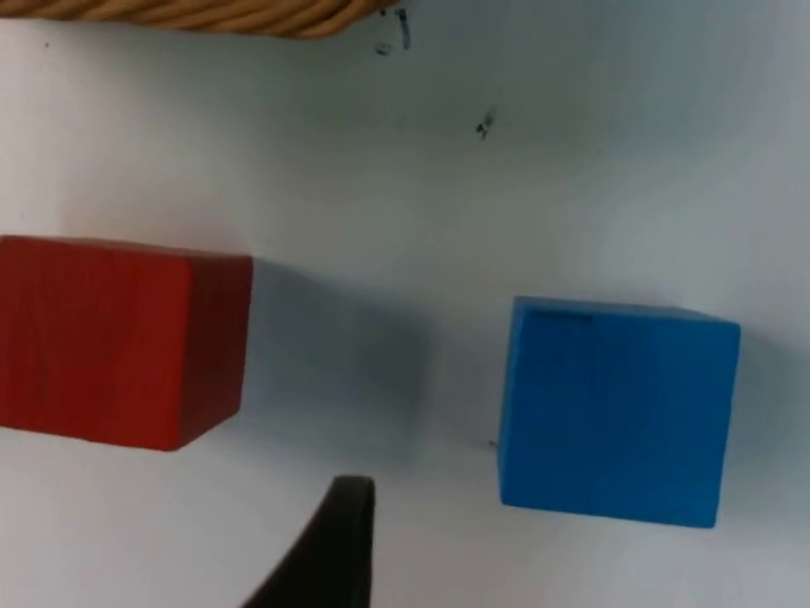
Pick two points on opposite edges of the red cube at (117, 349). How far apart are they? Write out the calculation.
Physical size ≈ 5.0 cm
Endpoints: (109, 444), (128, 243)
Size in pixels = √((128 − 109)² + (444 − 243)²) = 202 px
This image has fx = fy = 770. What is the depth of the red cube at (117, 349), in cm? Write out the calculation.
Distance = focal length × physical size ÷ size in pixels = 770 × 5.0 ÷ 202 = 19.1 cm
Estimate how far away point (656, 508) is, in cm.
17.9
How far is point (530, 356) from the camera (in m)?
0.180
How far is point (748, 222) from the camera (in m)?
0.219
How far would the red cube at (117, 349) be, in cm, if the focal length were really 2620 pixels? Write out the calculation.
Distance = focal length × physical size ÷ size in pixels = 2620 × 5.0 ÷ 202 = 64.9 cm
